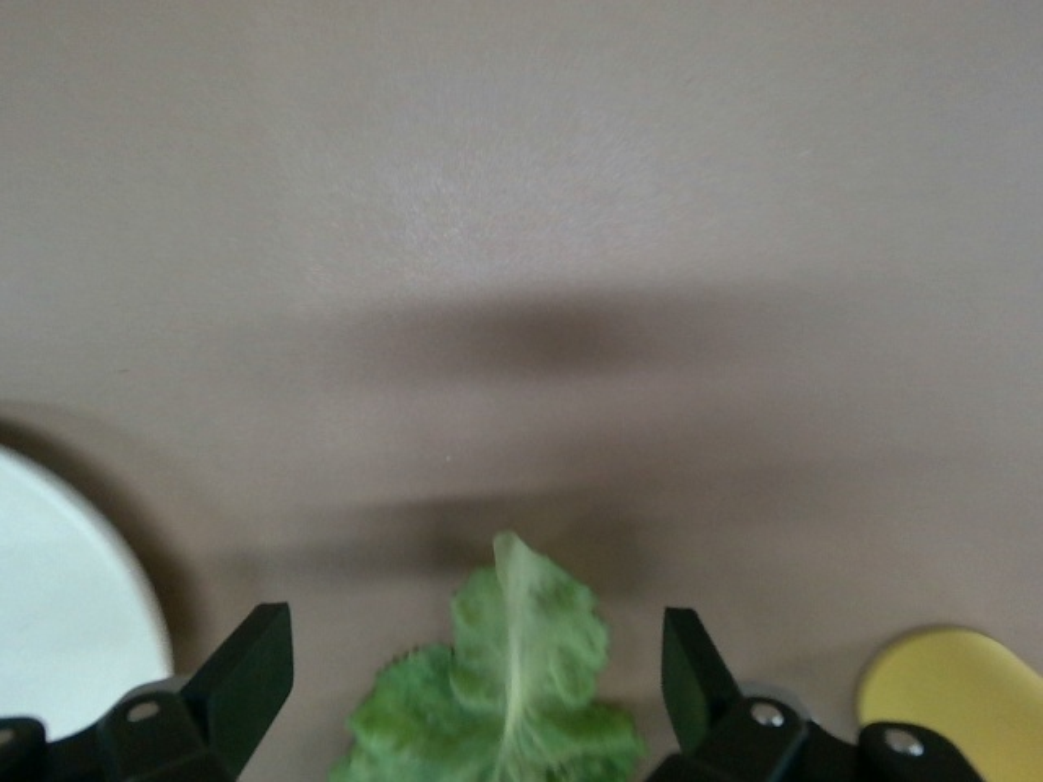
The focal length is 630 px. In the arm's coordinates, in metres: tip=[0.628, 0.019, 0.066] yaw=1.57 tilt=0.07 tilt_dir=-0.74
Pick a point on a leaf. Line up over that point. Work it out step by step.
Leaf: pixel (507, 693)
Spot straight below the gripper: (505, 514)
Gap right in the image ≈ 0.001 m
Gap up in the image ≈ -0.066 m
Image right, in the arm's axes = (cos(yaw), sin(yaw)) = (cos(1.57), sin(1.57)) = (0.001, 1.000)
Image up, in the arm's axes = (-sin(yaw), cos(yaw)) = (-1.000, 0.001)
Move = gap right * image right + gap up * image up = 0.001 * (0.001, 1.000) + (-0.066) * (-1.000, 0.001) = (0.066, 0.001) m
New position = tip + move = (0.628, 0.019) + (0.066, 0.001) = (0.694, 0.020) m
Length of the move = sqrt(0.066^2 + 0.001^2) = 0.066 m
Lined up before the move (within 0.02 m)? 0.066 >= 0.02, so no
